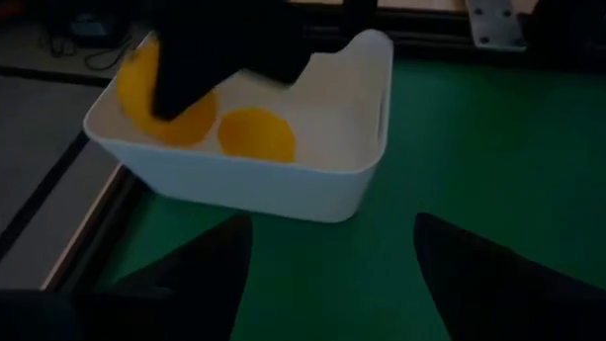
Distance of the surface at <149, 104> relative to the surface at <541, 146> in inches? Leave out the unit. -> 11.8
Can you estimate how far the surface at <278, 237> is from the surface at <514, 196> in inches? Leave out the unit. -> 7.2
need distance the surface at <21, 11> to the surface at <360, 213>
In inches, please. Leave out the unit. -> 95.8
